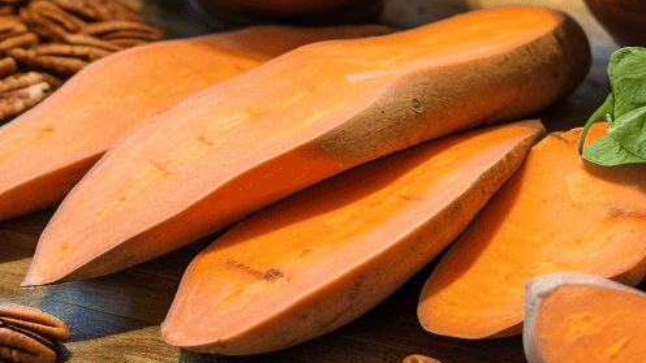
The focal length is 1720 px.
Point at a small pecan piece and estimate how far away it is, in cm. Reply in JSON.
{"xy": [12, 332], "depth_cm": 50.7}
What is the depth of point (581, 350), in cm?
46.7
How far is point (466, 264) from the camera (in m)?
0.520
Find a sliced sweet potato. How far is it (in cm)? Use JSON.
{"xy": [306, 133], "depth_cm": 52.9}
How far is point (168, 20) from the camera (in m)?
0.668
